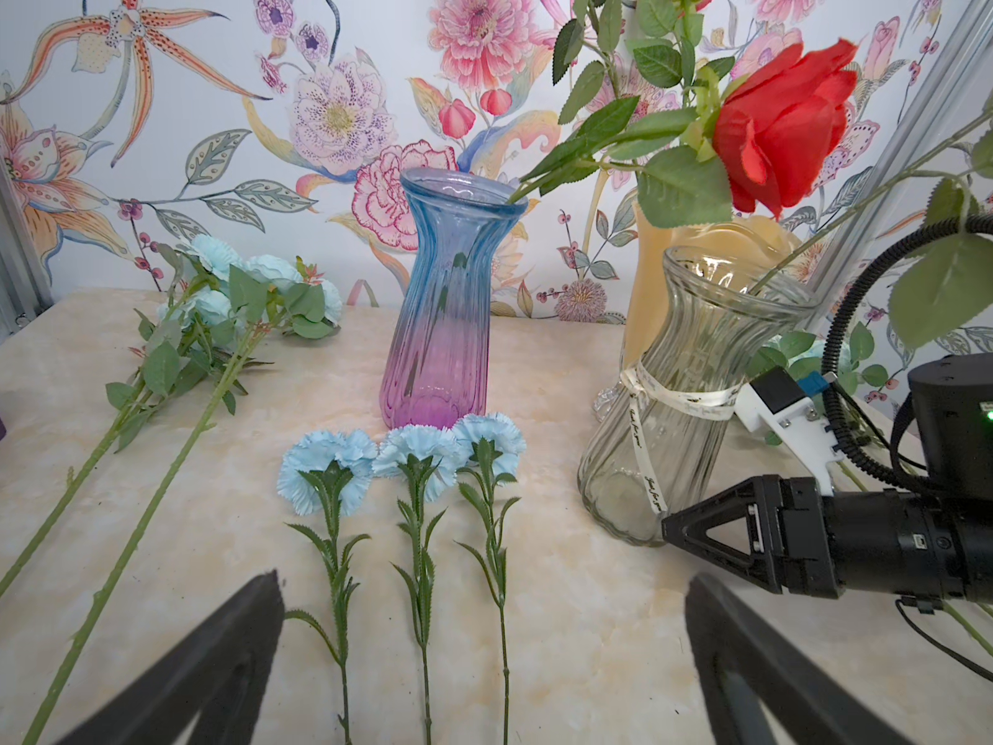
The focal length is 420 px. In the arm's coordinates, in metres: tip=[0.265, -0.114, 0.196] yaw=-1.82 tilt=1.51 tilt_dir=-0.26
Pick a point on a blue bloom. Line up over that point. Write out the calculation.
Blue bloom: pixel (417, 441)
Where the gripper would land: below the picture
Error right in the picture ~ -0.028 m
Error up in the picture ~ 0.196 m
Picture right, in the arm's axes = (cos(yaw), sin(yaw)) = (cos(-1.82), sin(-1.82)) = (-0.247, -0.969)
Picture up, in the arm's axes = (-sin(yaw), cos(yaw)) = (0.969, -0.247)
Move = error right * picture right + error up * picture up = -0.028 * (-0.247, -0.969) + 0.196 * (0.969, -0.247) = (0.197, -0.021) m
Target = tip + move = (0.265, -0.114) + (0.197, -0.021) = (0.462, -0.135) m
Distance to move = sqrt(0.197**2 + (-0.021)**2) = 0.198 m
Lined up before moving (within 0.02 m)? 0.198 >= 0.02, so no
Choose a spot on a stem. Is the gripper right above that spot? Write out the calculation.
Stem: pixel (252, 337)
Where the gripper would land: below the picture
Error right in the picture ~ -0.209 m
Error up in the picture ~ 0.314 m
Picture right, in the arm's axes = (cos(yaw), sin(yaw)) = (cos(-1.82), sin(-1.82)) = (-0.247, -0.969)
Picture up, in the arm's axes = (-sin(yaw), cos(yaw)) = (0.969, -0.247)
Move = error right * picture right + error up * picture up = -0.209 * (-0.247, -0.969) + 0.314 * (0.969, -0.247) = (0.356, 0.125) m
Target = tip + move = (0.265, -0.114) + (0.356, 0.125) = (0.621, 0.011) m
Distance to move = sqrt(0.356**2 + 0.125**2) = 0.377 m
Lined up (within 0.02 m)? 0.377 >= 0.02, so no
